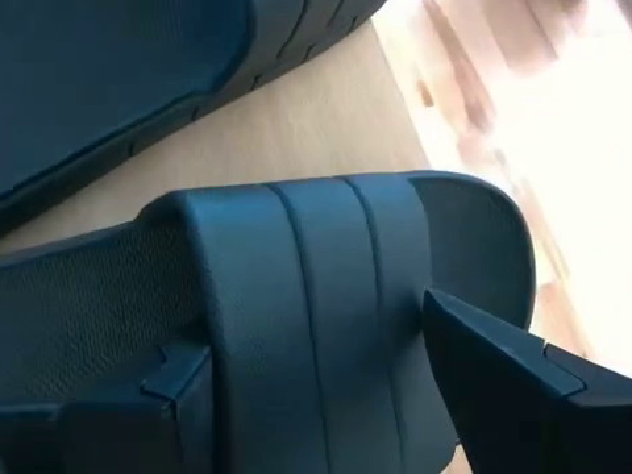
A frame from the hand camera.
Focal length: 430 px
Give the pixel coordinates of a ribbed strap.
(321,290)

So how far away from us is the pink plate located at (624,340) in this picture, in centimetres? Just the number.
not visible

